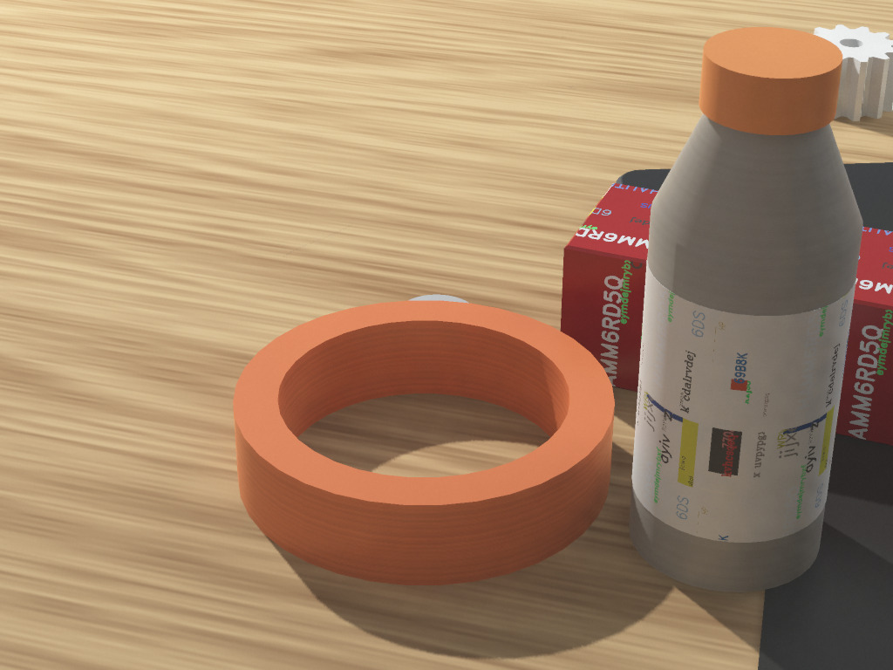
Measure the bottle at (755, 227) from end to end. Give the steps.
Actual span: about 13.5 cm
Edge pixels: (725, 591), (772, 27)
Apparent span = sqrt((772 - 725)^2 + (591 - 27)^2) = 566 px
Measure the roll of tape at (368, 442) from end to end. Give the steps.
Actual span: about 9.5 cm
Edge pixels: (235, 442), (611, 442)
Apparent span = 611 - 235 = 376 px
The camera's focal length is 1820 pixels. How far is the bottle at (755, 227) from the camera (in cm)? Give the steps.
Depth = focal length * actual span / apparent span = 1820 * 13.5 / 566 = 43.4 cm
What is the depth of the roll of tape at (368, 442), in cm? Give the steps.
Depth = focal length * actual span / apparent span = 1820 * 9.5 / 376 = 46.0 cm
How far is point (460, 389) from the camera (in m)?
0.517
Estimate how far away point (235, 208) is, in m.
0.620
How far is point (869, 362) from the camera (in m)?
0.486
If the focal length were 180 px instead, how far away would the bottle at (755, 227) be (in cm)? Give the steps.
Depth = focal length * actual span / apparent span = 180 * 13.5 / 566 = 4.3 cm
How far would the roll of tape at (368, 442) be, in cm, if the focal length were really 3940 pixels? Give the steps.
Depth = focal length * actual span / apparent span = 3940 * 9.5 / 376 = 99.5 cm
